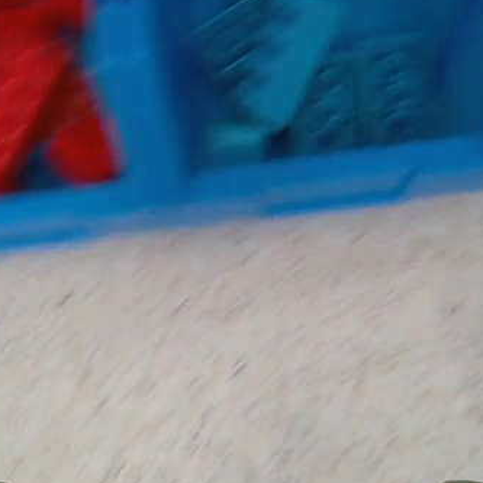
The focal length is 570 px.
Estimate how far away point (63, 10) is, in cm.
32.2
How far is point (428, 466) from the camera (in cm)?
26.7
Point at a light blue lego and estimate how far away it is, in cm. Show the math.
Pixel: (231, 144)
Opposite edges: (205, 144), (267, 144)
Apparent size = 267 - 205 = 62 px
Real size ≈ 3.1 cm
Depth = focal length × real size / apparent size = 570 × 3.1 / 62 = 28.5 cm
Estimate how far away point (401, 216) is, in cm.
29.5
